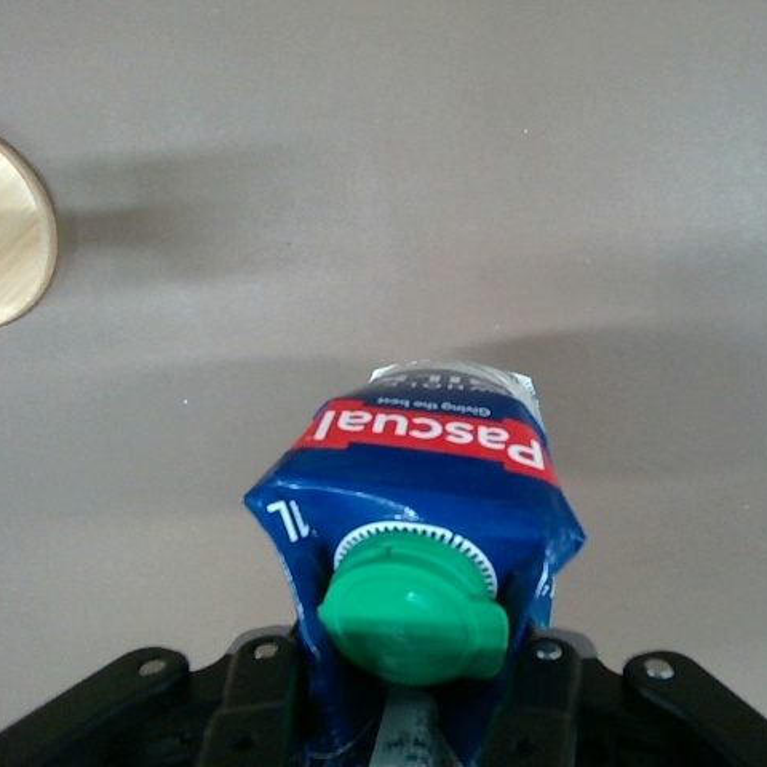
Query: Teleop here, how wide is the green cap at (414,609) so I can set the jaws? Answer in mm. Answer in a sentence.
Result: To grasp the green cap at (414,609), the gripper must open about 36 mm.
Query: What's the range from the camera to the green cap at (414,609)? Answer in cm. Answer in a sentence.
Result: The estimated depth of the green cap at (414,609) from the camera is 11.5 cm.
